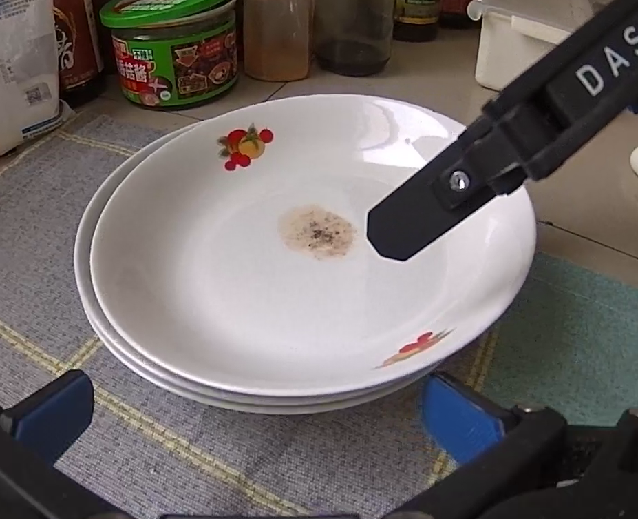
- distance from camera to pixel x=291, y=12 (millimeters): 365
- sensor-to-pixel x=140, y=304 distance (millimeters): 172
- lens-to-pixel x=282, y=441 distance (millimeters): 187
